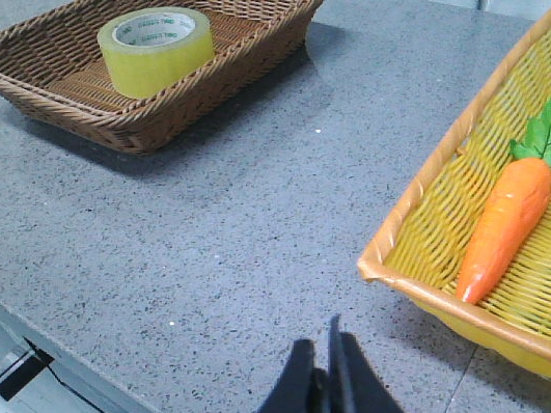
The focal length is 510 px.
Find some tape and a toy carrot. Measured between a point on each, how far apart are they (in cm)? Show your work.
Tape: pixel (152, 47), depth ≈ 48.5 cm
Toy carrot: pixel (519, 199), depth ≈ 34.9 cm
Difference across the image ≈ 33.1 cm
Depth difference = 48.5 − 34.9 = 13.6 cm
Total distance = √(difference across the image² + depth difference²) = √(33.1² + 13.6²) = 35.8 cm
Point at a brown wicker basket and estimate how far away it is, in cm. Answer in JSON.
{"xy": [46, 64], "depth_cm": 55.0}
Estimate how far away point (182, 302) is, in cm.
35.0
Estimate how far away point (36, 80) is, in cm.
54.3
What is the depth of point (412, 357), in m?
0.31
